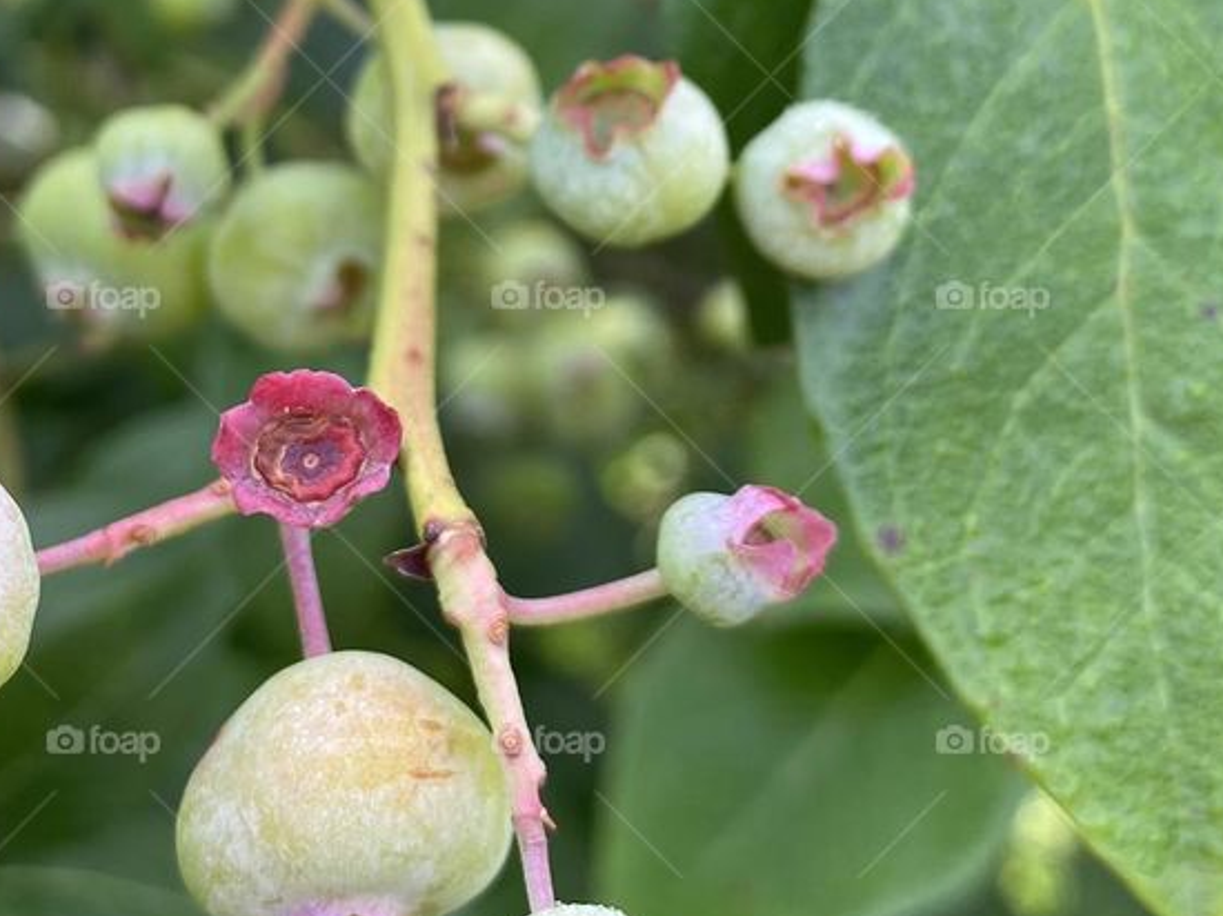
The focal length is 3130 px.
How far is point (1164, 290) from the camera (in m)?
0.128
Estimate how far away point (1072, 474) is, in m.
0.124
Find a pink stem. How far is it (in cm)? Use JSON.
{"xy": [141, 530], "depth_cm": 10.5}
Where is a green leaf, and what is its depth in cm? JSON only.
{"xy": [1128, 321], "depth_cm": 12.7}
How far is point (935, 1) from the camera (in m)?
0.135
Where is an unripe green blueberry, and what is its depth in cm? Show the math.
Pixel: (343, 810)
Edge pixels: (190, 894), (488, 734)
Size in pixels = √((488 − 190)² + (894 − 734)²) = 338 px
True size ≈ 1.1 cm
Depth = focal length × true size / size in pixels = 3130 × 1.1 / 338 = 10.2 cm
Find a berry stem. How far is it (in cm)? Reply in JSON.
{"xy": [423, 287], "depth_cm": 11.8}
